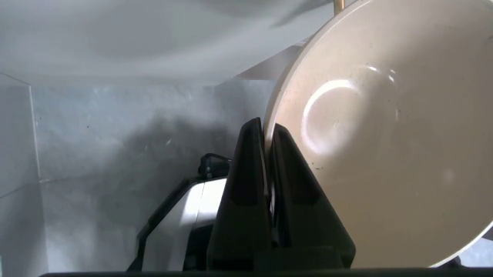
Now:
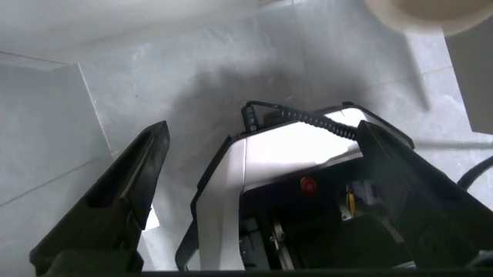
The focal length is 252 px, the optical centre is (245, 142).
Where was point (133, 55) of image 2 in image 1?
[95, 89]
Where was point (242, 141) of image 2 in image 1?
[200, 185]
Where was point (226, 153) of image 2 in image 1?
[186, 194]
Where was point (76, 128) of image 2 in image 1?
[16, 150]
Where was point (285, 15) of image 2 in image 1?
[235, 88]
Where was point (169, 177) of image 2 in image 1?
[102, 212]
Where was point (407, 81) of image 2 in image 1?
hidden
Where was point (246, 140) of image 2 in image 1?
[204, 184]
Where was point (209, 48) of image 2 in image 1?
[169, 99]
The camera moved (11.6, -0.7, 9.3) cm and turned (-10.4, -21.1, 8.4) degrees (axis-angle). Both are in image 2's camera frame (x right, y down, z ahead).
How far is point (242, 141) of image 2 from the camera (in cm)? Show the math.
In image 1: (200, 185)
Lens distortion: small
With the camera's turn undone = (200, 185) rotated by (10.4, 21.1, -8.4) degrees = (297, 138)
Disparity in x = 297 − 242 = 55 px
Pixels from centre = 297 − 245 = 52 px
Depth = (focal length × move right − pixels from centre × move ahead) ÷ disparity = (252 × 11.6 − 52 × 9.3) ÷ 55 = (2923.2 − 483.6) ÷ 55 = 2439.6 ÷ 55 = 44.4 cm
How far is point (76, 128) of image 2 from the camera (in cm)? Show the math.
In image 1: (16, 150)
Lens distortion: small
With the camera's turn undone = (16, 150) rotated by (10.4, 21.1, -8.4) degrees = (147, 128)
Disparity in x = 147 − 76 = 71 px
Pixels from centre = 147 − 245 = -98 px
Depth = (focal length × move right − pixels from centre × move ahead) ÷ disparity = (252 × 11.6 − (-98) × 9.3) ÷ 71 = (2923.2 − (-911.4)) ÷ 71 = 3834.6 ÷ 71 = 54.0 cm
